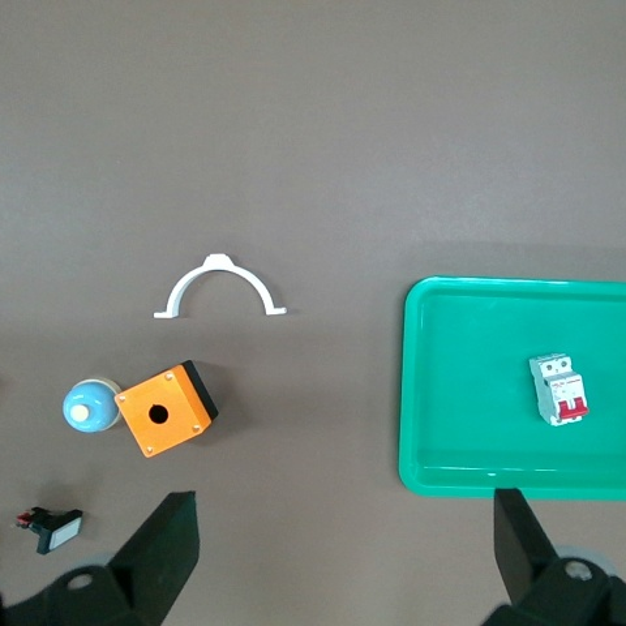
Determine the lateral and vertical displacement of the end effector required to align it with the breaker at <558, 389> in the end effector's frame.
right 21.4 centimetres; down 6.8 centimetres
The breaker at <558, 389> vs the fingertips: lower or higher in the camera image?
higher
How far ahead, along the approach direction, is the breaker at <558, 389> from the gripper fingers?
38.6 centimetres
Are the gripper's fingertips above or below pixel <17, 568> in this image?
above
